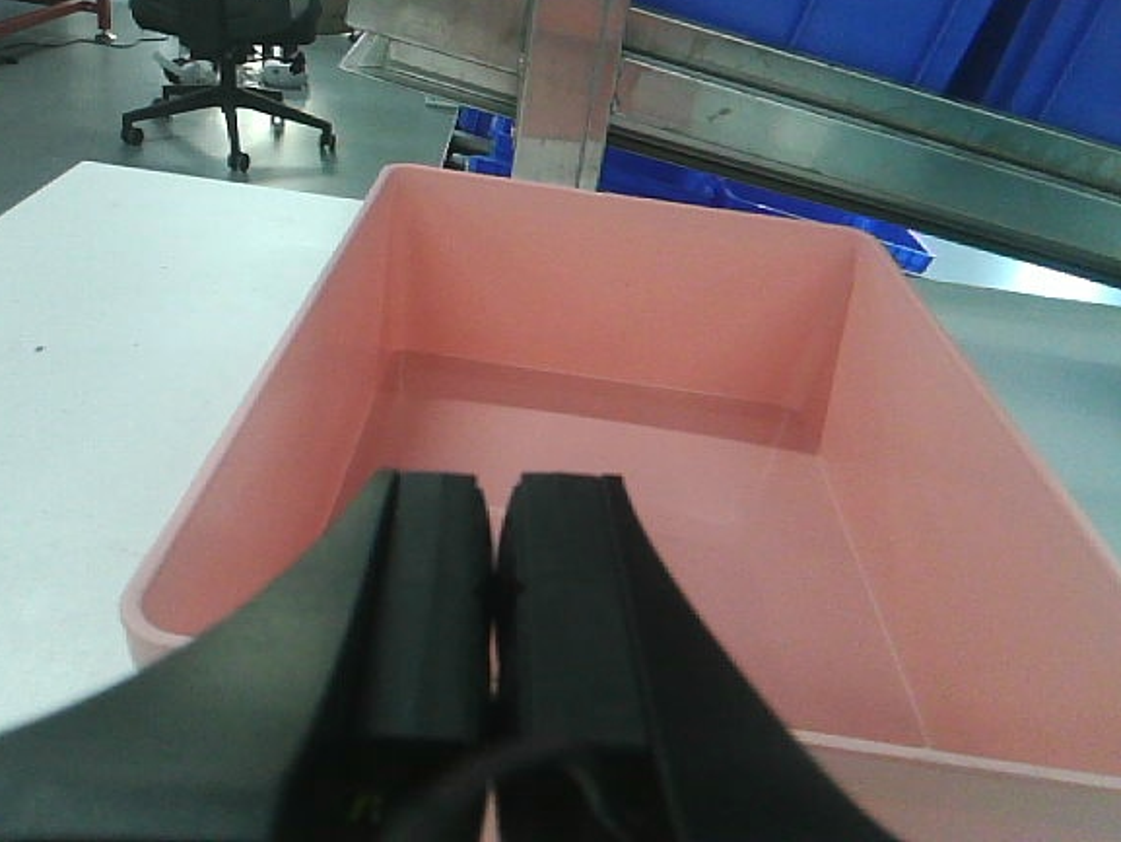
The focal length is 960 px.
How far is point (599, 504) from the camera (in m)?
0.10
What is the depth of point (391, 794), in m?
0.07
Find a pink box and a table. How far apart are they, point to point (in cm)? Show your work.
Pink box: at (657, 356), depth ≈ 49.8 cm
Table: at (55, 356), depth ≈ 47.8 cm
Gap in the image plane ≈ 30.2 cm
Depth gap = 49.8 − 47.8 = 2.0 cm
Straight-line distance = √(gap in the image plane² + depth gap²) = √(30.2² + 2.0²) = 30.3 cm
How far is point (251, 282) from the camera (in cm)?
56.8
